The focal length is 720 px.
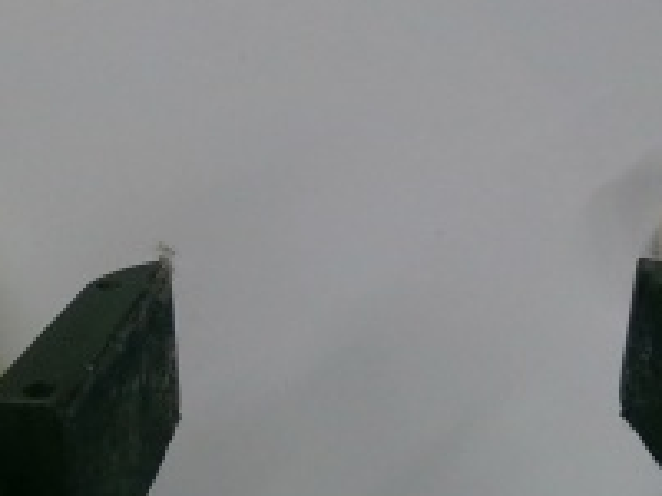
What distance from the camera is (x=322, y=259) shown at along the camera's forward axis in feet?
0.735

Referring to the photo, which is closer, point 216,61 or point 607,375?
point 607,375

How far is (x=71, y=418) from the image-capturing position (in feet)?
0.221

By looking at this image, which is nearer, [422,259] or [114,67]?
[422,259]

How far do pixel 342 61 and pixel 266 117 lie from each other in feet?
0.140

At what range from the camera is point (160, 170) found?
246 mm

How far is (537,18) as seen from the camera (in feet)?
0.988

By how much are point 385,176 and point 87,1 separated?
6.10 inches

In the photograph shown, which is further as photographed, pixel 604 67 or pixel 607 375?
pixel 604 67

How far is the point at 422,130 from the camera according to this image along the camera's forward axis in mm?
259

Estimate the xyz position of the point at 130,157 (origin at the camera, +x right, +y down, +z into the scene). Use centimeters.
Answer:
(-6.9, -3.1, 24.9)

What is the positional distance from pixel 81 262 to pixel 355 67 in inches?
5.04

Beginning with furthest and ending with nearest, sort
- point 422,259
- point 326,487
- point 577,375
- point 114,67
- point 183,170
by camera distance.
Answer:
point 114,67, point 183,170, point 422,259, point 577,375, point 326,487

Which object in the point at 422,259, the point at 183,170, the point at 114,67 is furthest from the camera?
the point at 114,67

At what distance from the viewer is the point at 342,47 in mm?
287

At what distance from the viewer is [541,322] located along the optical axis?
0.212 meters

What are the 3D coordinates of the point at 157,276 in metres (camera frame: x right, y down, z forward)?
(-0.023, 0.004, 0.096)

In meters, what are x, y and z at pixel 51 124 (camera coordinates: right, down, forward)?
(-0.101, -0.045, 0.258)

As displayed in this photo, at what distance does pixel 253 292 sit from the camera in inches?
8.51

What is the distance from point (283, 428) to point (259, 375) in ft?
0.056

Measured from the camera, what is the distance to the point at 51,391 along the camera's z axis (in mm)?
70

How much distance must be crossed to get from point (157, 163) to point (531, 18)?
166 millimetres
